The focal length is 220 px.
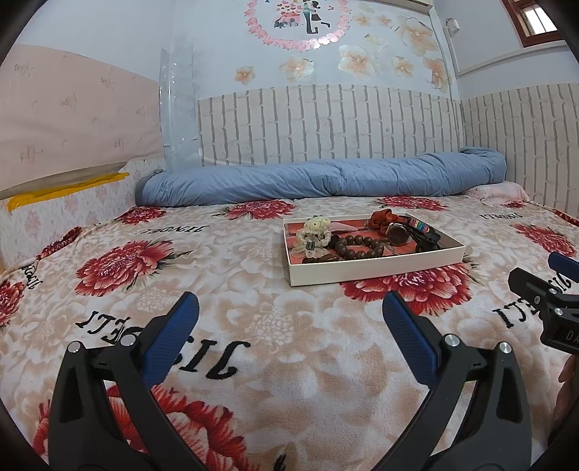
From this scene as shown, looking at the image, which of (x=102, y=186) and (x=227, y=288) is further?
(x=102, y=186)

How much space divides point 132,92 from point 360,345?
4.630 feet

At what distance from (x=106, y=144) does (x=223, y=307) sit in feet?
3.257

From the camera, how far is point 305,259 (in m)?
0.379

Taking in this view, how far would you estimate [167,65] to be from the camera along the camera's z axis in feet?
3.407

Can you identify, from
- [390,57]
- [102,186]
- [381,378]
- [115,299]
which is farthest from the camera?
[390,57]

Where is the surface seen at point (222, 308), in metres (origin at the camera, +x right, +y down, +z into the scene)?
(-0.088, 0.102, 0.272)

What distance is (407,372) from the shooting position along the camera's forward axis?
0.511ft

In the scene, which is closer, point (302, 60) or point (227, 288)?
point (227, 288)

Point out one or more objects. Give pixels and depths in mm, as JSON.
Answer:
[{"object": "red gathered scrunchie", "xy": [382, 219], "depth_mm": 481}, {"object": "shallow rectangular tray", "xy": [376, 270], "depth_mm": 317}, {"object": "round-faced watch", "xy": [398, 234], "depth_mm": 413}, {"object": "plush fleece blanket", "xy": [224, 301], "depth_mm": 289}, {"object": "rolled blue quilt", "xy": [326, 178], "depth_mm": 909}]

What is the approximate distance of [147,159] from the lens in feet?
3.420

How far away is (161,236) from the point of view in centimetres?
56.1

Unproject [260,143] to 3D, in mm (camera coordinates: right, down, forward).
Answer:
(-174, -530, 1281)

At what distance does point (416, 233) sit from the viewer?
0.400m

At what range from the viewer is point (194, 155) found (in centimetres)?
129.8

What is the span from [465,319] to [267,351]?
0.245m

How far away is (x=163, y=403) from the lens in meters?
0.128

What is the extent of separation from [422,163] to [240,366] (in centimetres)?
112.6
